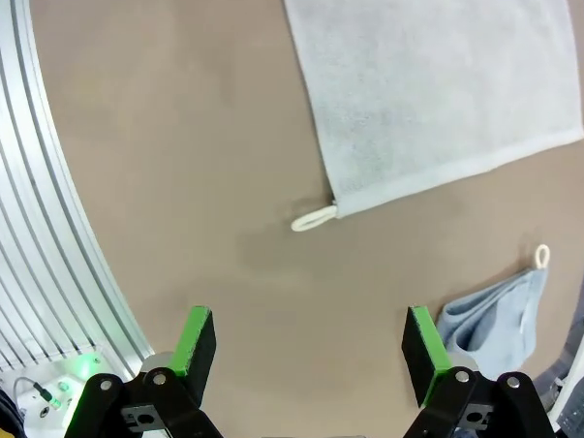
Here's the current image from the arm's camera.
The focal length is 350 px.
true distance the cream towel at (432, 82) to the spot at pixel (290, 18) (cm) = 12.7
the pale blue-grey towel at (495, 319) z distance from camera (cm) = 33.1
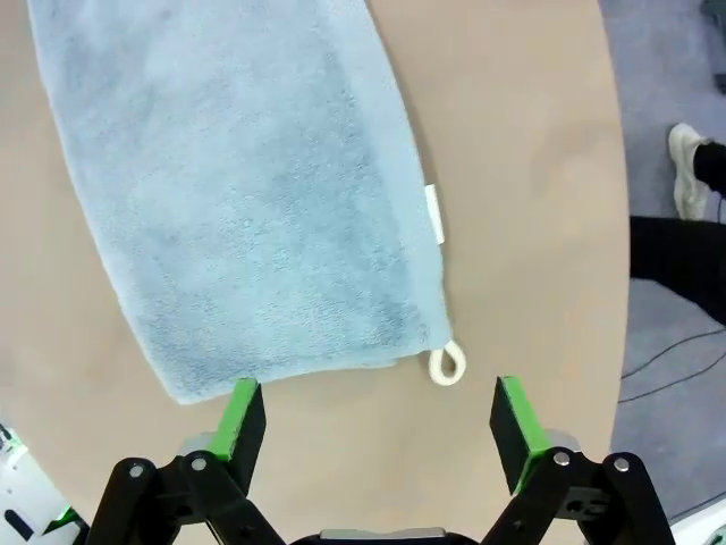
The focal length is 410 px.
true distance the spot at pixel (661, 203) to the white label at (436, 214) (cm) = 113.7
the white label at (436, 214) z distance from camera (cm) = 20.0
